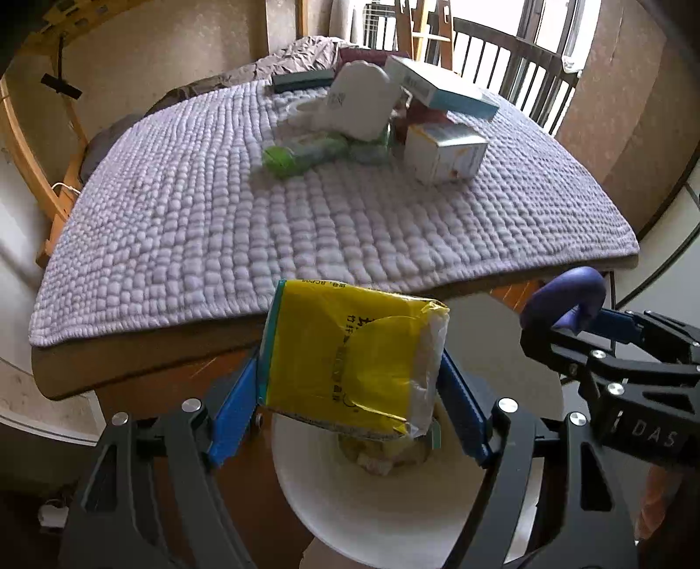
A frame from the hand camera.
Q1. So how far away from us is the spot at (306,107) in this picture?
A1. 24.0 centimeters.

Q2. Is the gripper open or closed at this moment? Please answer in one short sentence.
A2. The gripper is closed around a yellow package.

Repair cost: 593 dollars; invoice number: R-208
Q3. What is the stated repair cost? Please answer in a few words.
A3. 593 dollars

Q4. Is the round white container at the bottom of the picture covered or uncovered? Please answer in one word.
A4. Uncovered

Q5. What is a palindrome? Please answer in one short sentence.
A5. A palindrome is a word or phrase that reads the same forwards and backwards.

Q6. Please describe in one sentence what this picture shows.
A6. A gripper holds a yellow package above a round white container, beside a surface covered with a grey quilted mat on which several boxes and packages are piled.

